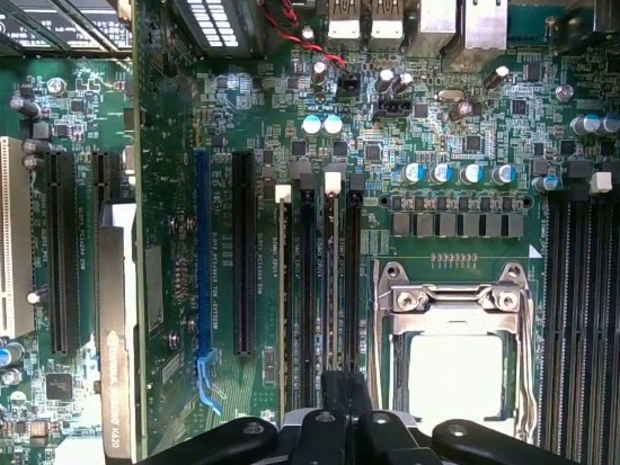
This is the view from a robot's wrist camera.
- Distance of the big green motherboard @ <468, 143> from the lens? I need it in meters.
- Around 0.203 meters
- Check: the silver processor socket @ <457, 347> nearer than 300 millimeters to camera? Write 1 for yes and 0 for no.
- 1
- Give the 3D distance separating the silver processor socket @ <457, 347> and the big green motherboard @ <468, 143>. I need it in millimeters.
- Around 93 millimeters
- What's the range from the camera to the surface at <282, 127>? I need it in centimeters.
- Around 20.1 centimeters
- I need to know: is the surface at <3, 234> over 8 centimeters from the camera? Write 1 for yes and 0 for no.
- 1
